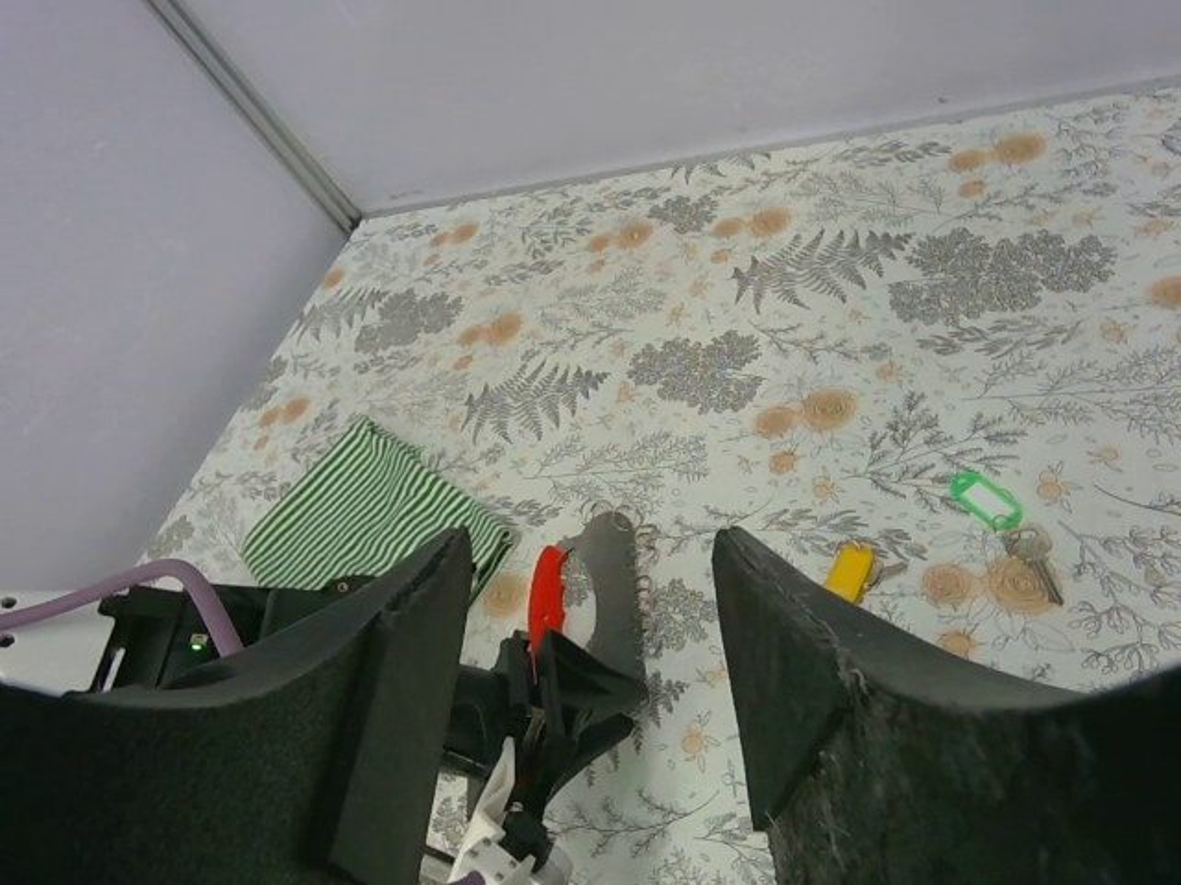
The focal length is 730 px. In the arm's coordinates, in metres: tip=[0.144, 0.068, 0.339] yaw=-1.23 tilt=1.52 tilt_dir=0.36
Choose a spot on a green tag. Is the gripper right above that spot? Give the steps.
Green tag: at (973, 489)
Where the gripper would land: (848, 818)
Gap right in the picture ≈ 0.116 m
Gap up in the picture ≈ 0.186 m
Picture right, in the arm's axes = (cos(yaw), sin(yaw)) = (cos(-1.23), sin(-1.23)) = (0.334, -0.942)
Picture up, in the arm's axes = (-sin(yaw), cos(yaw)) = (0.942, 0.334)
Move = gap right * picture right + gap up * picture up = 0.116 * (0.334, -0.942) + 0.186 * (0.942, 0.334) = (0.214, -0.047) m
Goal = tip + move = (0.144, 0.068) + (0.214, -0.047) = (0.358, 0.021) m
Distance to move = sqrt(0.214^2 + (-0.047)^2) = 0.219 m
Lined up (within 0.02 m)? 0.219 >= 0.02, so no
